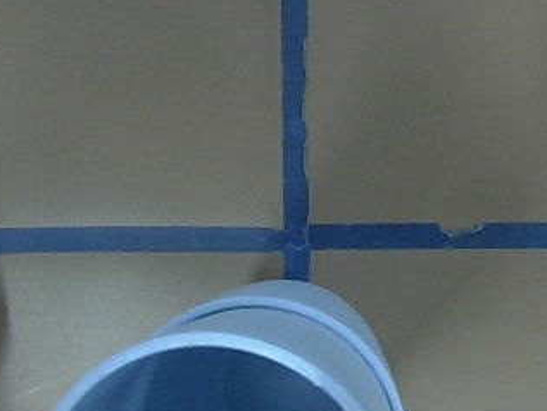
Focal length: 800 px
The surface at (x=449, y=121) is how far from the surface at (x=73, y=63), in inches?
5.7 inches
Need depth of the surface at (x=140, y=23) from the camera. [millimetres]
309 millimetres
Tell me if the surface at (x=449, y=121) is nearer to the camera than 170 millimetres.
no
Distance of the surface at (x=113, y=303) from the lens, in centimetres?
31.6 centimetres
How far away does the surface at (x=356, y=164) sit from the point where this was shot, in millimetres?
299 millimetres
